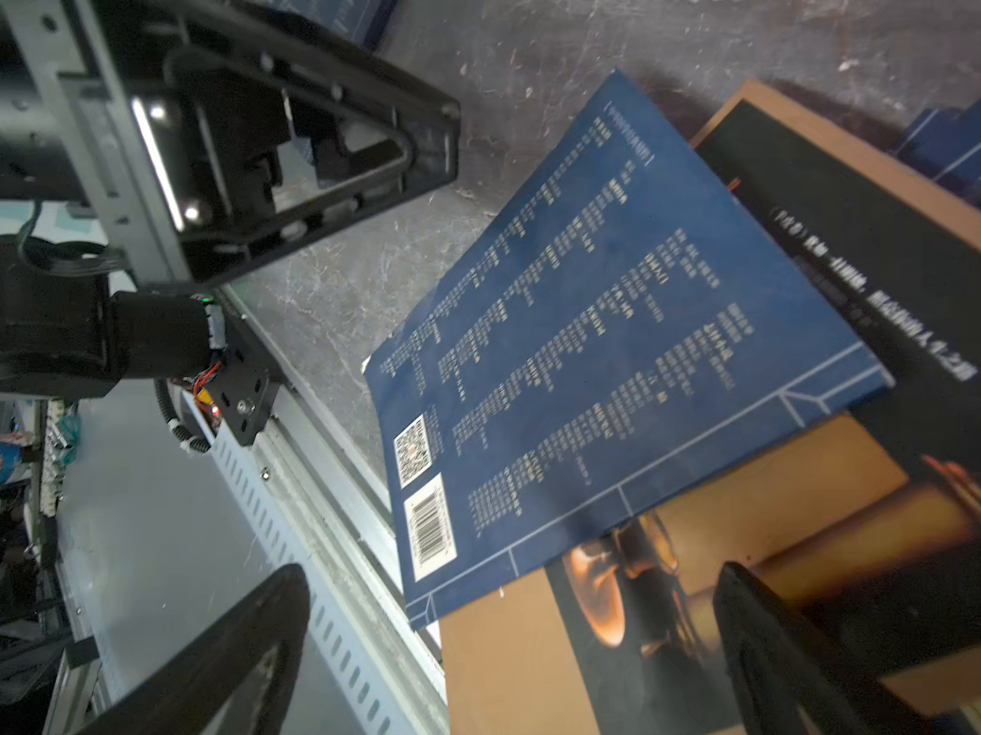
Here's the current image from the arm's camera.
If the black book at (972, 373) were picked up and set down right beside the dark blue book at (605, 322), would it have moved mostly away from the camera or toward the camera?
Away from the camera
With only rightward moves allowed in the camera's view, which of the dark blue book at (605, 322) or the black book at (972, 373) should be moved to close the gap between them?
The dark blue book
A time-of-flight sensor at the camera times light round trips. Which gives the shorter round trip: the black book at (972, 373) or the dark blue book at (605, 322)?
The black book
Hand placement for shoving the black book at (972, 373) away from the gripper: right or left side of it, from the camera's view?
Left
